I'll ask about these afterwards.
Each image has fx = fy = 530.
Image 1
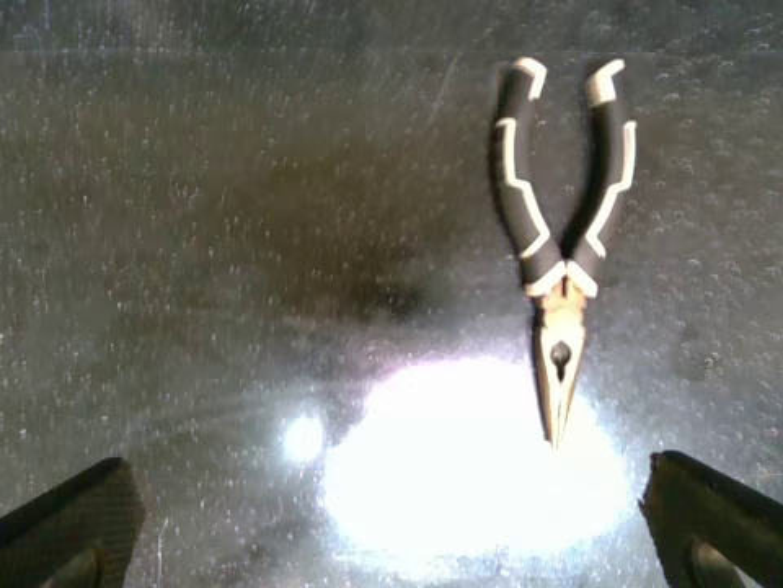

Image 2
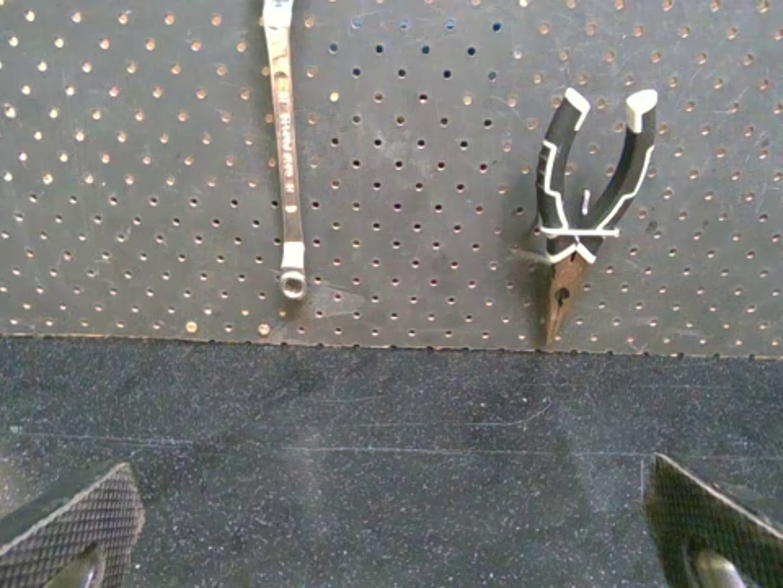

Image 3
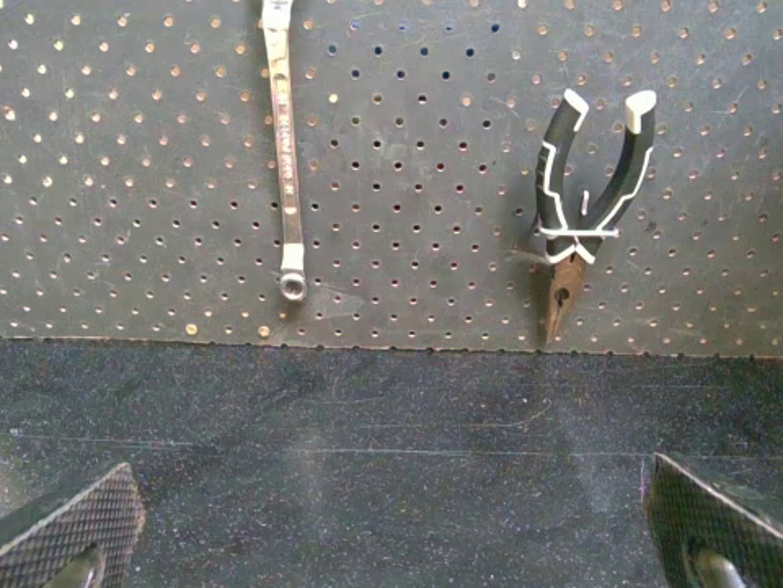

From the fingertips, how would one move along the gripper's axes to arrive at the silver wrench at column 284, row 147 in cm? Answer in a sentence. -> It's 7.1 cm left, 1.4 cm up and 23.9 cm forward.
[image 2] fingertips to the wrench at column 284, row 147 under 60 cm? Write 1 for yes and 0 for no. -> 1
